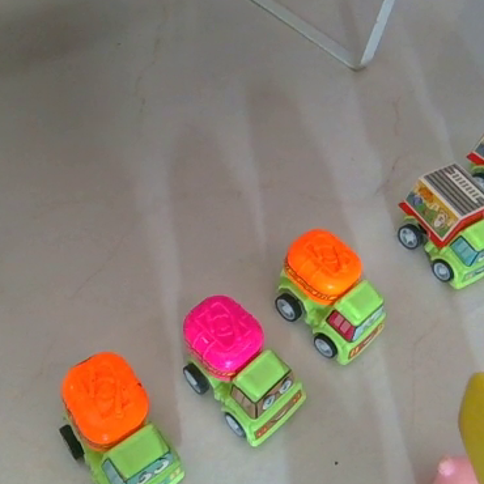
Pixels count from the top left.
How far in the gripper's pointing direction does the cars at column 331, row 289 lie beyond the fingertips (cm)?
about 10.4 centimeters
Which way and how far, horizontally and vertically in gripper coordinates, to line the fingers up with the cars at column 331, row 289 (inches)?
right: 2.1 inches and down: 1.8 inches
